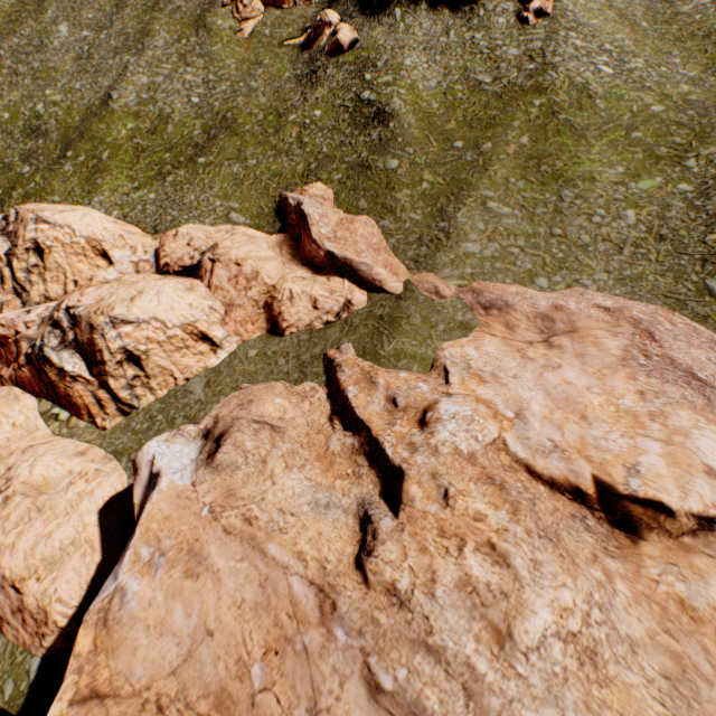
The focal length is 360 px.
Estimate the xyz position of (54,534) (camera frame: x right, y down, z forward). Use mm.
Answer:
(-17857, 10359, 21047)

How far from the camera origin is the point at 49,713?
39.9ft

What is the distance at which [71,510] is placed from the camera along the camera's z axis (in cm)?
2202

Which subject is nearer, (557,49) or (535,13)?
(557,49)

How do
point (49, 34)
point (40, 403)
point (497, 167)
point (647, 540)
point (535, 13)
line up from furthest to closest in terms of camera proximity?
point (49, 34), point (535, 13), point (497, 167), point (40, 403), point (647, 540)

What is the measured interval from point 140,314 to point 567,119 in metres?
40.5

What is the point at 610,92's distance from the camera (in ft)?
113

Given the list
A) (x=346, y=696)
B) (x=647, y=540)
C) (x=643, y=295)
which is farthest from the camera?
(x=643, y=295)

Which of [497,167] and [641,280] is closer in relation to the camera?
[641,280]

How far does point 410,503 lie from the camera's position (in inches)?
603

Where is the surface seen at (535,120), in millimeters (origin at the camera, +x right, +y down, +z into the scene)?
(16701, -22391, 33719)

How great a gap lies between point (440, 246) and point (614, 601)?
23.4 metres

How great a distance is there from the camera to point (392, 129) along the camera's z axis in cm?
3666

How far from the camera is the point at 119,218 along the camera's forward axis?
1571 inches

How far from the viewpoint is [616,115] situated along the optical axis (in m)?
33.0

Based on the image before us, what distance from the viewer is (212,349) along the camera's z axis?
28.7 m

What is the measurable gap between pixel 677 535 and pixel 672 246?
19.9 metres

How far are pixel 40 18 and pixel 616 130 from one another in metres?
88.7

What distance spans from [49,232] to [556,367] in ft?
140

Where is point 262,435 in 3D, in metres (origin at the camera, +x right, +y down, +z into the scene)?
(-5.01, 4.07, 18.73)

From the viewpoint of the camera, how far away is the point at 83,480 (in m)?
23.2

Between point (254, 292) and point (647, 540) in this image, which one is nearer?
point (647, 540)

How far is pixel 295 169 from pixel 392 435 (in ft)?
109
